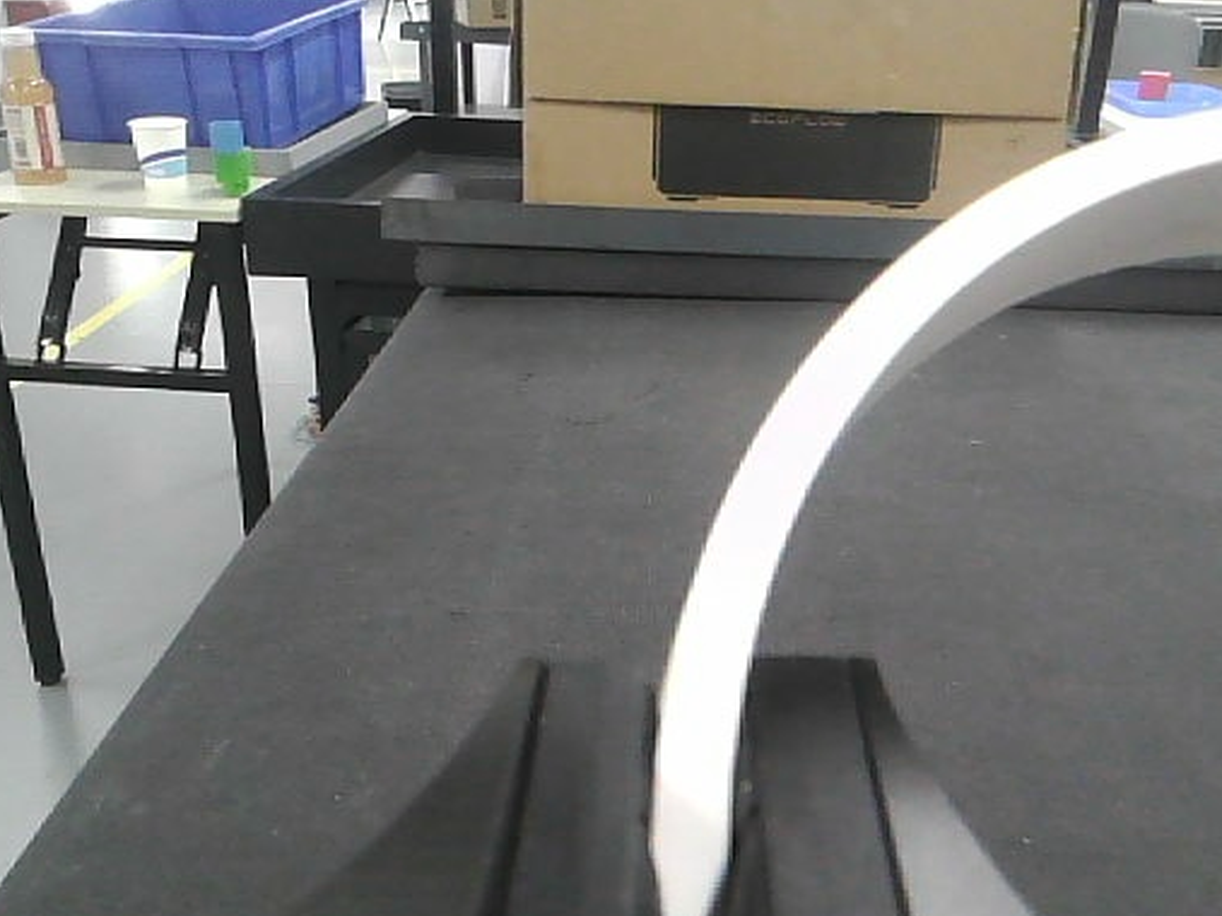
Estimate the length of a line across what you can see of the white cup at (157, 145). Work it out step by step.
True span: about 10.0 cm
Opposite edges: (157, 116), (157, 191)
Span in pixels = 191 - 116 = 75 px
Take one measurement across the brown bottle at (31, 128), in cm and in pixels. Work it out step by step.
True span: about 21.1 cm
Opposite edges: (17, 26), (40, 184)
Span in pixels = sqrt((40 - 17)^2 + (184 - 26)^2) = 160 px
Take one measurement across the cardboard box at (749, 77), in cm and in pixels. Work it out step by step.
True span: about 45.1 cm
Opposite edges: (524, 69), (1071, 89)
Span in pixels = sqrt((1071 - 524)^2 + (89 - 69)^2) = 547 px
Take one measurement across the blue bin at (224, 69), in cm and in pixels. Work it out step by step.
True span: about 43.7 cm
Opposite edges: (44, 69), (362, 69)
Span in pixels = 362 - 44 = 318 px
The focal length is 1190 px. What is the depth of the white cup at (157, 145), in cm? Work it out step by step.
Distance = focal length * true span / span in pixels = 1190 * 10.0 / 75 = 158.7 cm
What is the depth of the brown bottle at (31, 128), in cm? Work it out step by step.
Distance = focal length * true span / span in pixels = 1190 * 21.1 / 160 = 156.9 cm
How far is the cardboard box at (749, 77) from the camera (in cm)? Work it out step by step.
Distance = focal length * true span / span in pixels = 1190 * 45.1 / 547 = 98.1 cm
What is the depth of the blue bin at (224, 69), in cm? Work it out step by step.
Distance = focal length * true span / span in pixels = 1190 * 43.7 / 318 = 163.5 cm
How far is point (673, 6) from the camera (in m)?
0.975
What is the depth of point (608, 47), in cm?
98.7
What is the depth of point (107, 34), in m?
1.571
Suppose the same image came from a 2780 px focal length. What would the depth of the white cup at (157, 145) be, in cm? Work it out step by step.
Distance = focal length * true span / span in pixels = 2780 * 10.0 / 75 = 370.7 cm
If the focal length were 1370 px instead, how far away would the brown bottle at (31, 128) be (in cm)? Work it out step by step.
Distance = focal length * true span / span in pixels = 1370 * 21.1 / 160 = 180.7 cm
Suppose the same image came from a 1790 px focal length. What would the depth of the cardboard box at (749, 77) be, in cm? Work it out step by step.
Distance = focal length * true span / span in pixels = 1790 * 45.1 / 547 = 147.6 cm
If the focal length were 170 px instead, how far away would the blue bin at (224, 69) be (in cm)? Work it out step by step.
Distance = focal length * true span / span in pixels = 170 * 43.7 / 318 = 23.4 cm
